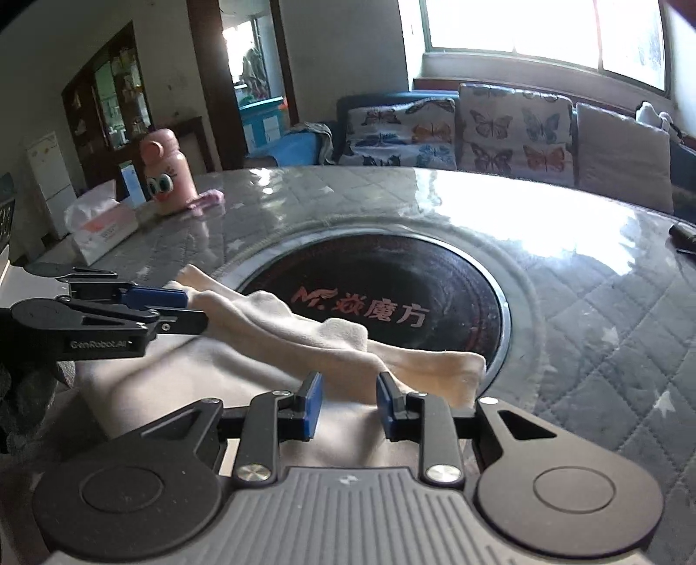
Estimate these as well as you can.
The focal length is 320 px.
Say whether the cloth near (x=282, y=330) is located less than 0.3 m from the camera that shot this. yes
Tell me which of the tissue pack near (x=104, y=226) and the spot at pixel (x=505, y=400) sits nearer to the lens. That would be the spot at pixel (x=505, y=400).
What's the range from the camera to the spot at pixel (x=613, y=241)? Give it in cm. About 28.5 cm from the camera.
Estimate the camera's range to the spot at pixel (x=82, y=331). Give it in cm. 12.6 cm, roughly.
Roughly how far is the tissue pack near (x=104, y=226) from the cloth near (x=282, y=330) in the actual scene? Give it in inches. Around 18.1 in, point to point.
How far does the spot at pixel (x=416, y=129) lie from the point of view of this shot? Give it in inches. Roughly 59.2 in.
